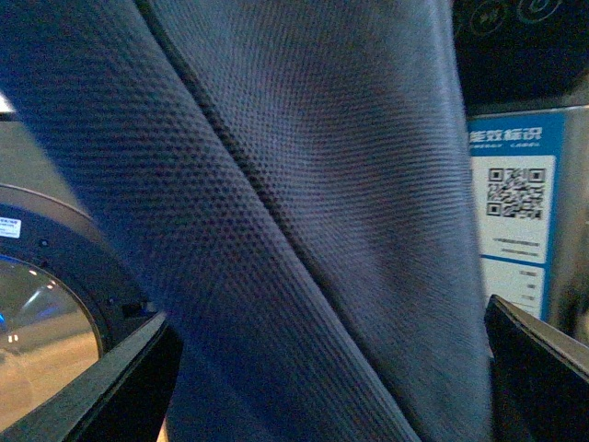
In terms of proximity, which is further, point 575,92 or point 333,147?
point 575,92

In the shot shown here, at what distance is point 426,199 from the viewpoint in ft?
0.28

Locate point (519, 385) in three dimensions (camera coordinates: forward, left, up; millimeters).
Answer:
(86, -53, -38)

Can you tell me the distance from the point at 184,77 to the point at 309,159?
1.12 inches

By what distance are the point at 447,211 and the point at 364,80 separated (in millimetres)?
36

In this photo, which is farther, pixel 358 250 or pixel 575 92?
pixel 575 92

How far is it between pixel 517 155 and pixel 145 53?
0.18m

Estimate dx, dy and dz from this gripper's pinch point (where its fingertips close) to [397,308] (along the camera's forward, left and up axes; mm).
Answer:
(-18, -15, 4)

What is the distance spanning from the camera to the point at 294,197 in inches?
2.83

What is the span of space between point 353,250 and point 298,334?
0.85 inches

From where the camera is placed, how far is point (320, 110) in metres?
0.08

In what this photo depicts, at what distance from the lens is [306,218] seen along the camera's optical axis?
0.07 m

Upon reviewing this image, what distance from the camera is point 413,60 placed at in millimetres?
82

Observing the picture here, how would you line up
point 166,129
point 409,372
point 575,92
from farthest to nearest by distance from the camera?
point 575,92
point 409,372
point 166,129

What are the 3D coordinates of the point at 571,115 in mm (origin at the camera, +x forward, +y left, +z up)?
(163, -124, 49)

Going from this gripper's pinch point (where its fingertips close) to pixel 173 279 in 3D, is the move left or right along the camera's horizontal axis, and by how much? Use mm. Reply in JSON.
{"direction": "left", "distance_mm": 30}

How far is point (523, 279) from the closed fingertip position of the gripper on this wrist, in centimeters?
13.6

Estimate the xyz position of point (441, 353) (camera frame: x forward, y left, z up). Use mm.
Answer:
(89, -36, -31)

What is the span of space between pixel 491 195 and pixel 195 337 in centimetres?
17.4

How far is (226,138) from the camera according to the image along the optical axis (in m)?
0.07

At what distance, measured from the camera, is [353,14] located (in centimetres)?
7.8

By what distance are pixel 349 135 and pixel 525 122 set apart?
0.14m

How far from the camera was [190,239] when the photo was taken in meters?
0.06

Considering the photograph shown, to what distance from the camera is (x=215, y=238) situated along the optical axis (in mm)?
64

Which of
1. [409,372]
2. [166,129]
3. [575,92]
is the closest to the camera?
[166,129]

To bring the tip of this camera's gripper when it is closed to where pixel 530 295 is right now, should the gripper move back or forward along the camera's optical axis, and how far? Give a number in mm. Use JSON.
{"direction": "forward", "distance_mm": 82}

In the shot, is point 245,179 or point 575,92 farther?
point 575,92
